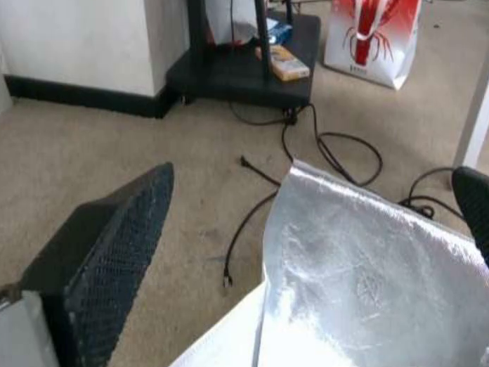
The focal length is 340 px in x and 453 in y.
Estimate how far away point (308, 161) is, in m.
0.864
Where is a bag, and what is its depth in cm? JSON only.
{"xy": [372, 39], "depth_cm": 117.9}
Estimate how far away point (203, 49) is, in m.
1.003
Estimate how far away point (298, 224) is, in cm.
29.0
